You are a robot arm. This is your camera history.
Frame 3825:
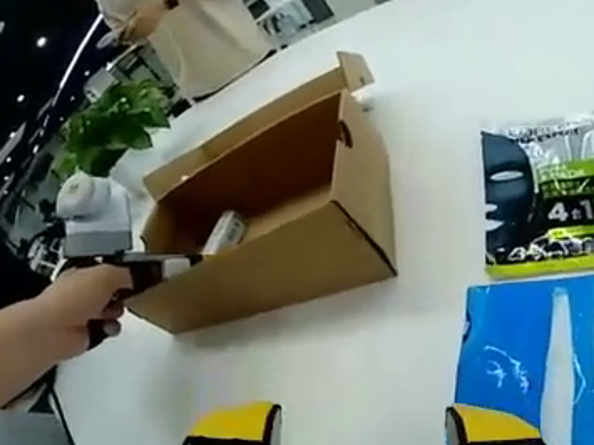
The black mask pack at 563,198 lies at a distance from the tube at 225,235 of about 0.341 metres.
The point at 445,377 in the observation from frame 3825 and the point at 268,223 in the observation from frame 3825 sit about 0.271 metres from each other.
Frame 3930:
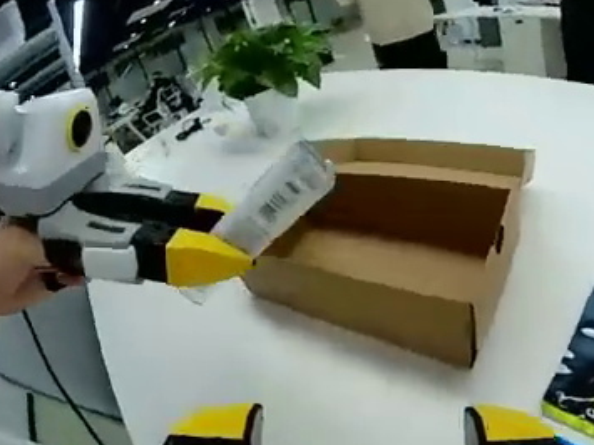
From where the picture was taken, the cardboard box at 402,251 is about 0.407 metres away.
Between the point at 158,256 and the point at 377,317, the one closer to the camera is the point at 158,256.
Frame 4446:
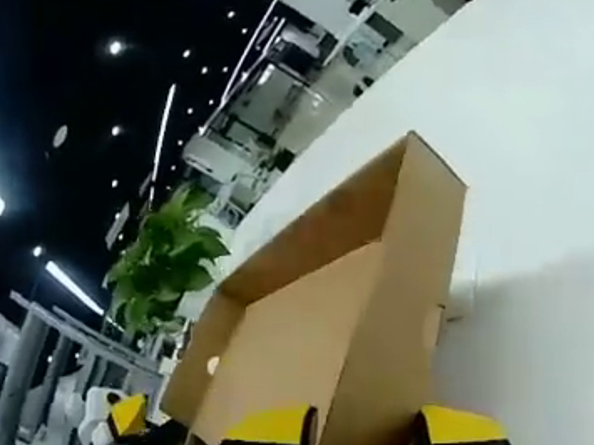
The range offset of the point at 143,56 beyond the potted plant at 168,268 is 2.898 metres.
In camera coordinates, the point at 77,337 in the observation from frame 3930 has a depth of 0.505 metres.
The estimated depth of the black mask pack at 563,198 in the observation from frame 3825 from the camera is 0.198 metres.
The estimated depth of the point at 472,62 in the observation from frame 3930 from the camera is 3.665 metres.
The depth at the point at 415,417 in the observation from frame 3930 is 0.245 metres.
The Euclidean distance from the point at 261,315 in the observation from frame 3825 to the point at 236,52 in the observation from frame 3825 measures 1.077 metres.
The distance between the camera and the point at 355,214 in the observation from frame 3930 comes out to 0.459 metres.
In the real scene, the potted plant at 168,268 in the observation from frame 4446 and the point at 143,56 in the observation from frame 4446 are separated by 3.932 metres, point to point.
